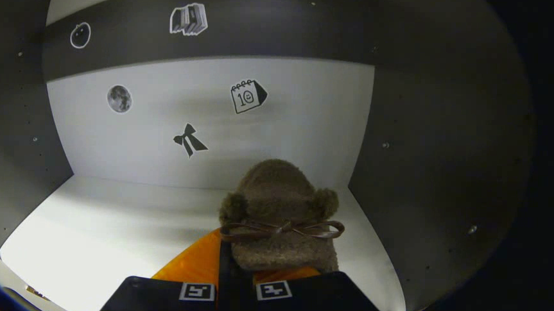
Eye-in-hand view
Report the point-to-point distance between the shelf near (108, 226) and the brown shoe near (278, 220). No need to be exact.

235 millimetres.

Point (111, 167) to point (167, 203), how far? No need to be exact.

128 millimetres.

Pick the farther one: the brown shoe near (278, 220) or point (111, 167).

Point (111, 167).

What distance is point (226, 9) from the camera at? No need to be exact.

173 millimetres.

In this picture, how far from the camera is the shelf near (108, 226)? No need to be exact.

188 millimetres.

